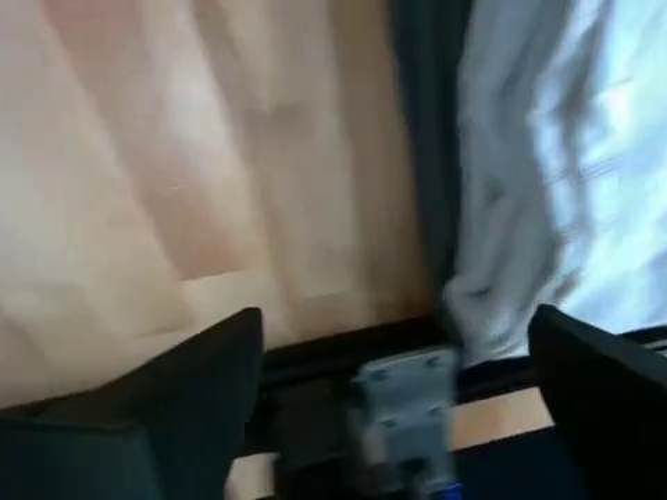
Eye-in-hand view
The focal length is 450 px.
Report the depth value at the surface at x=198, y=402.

7.2cm

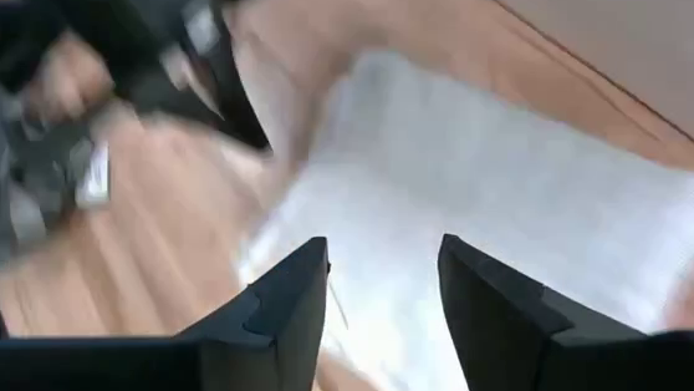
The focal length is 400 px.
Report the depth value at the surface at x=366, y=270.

29.0cm

